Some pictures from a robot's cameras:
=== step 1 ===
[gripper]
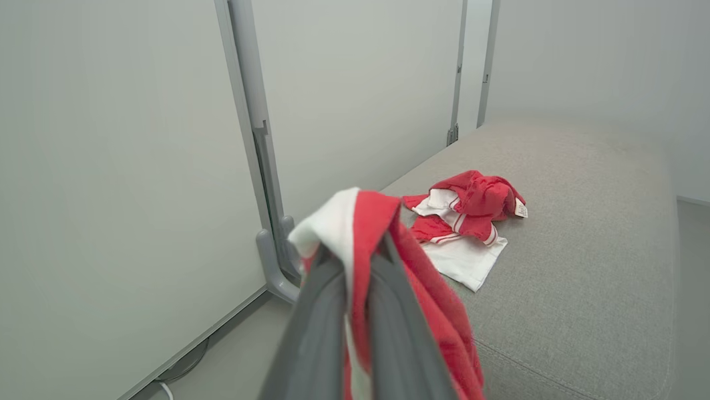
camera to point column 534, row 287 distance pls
The depth is 435mm.
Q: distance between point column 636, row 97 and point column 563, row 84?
My estimate is 252mm.
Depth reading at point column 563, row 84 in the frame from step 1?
Roughly 1244mm from the viewpoint.
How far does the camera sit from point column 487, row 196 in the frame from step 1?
Somewhere near 467mm.
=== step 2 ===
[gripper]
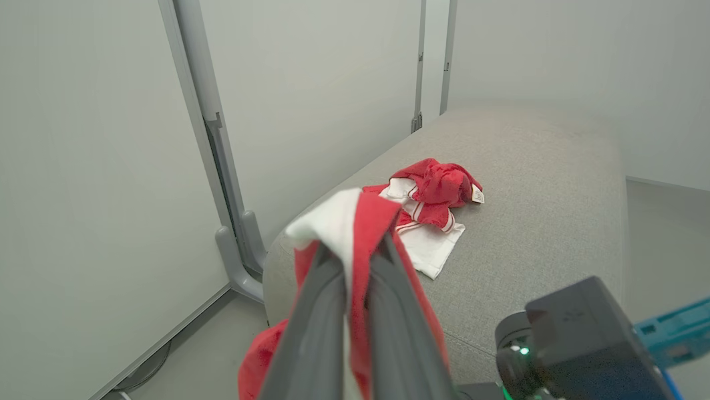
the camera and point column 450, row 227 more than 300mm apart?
Yes
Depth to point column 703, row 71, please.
That's 1010mm.
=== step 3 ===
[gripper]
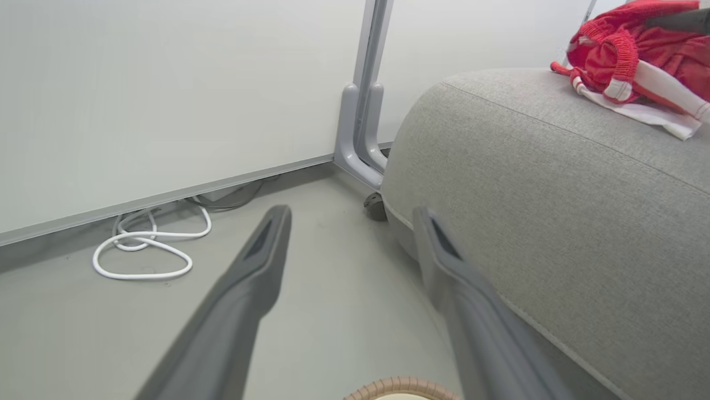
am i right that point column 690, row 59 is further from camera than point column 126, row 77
No
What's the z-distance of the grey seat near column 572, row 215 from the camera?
About 324mm.
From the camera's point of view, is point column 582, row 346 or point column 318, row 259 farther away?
Point column 318, row 259 is farther.
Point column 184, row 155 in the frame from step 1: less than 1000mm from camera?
Yes
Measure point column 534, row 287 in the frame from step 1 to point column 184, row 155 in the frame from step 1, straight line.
Roughly 622mm.
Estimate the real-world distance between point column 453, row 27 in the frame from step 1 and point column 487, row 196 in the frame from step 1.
Just about 1121mm.
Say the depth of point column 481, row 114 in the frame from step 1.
Point column 481, row 114 in the frame from step 1 sits about 1515mm away.
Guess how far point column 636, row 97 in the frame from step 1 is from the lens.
It's roughly 1128mm from the lens.
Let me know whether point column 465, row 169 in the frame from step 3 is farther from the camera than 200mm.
Yes
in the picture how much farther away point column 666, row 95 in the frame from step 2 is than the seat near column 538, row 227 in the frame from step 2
About 575mm.
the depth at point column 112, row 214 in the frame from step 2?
Its depth is about 571mm.
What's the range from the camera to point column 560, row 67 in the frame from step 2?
About 1211mm from the camera.
